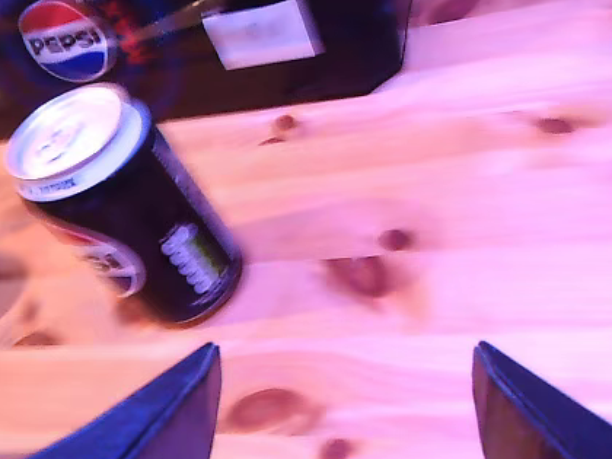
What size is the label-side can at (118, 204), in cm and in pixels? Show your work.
True size: about 12.3 cm
Endpoints: (49, 101), (196, 320)
Size in the image = sqrt((196 - 49)^2 + (320 - 101)^2) = 264 px
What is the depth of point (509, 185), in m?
0.333
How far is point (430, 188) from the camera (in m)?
0.348
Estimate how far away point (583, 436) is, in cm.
9.2
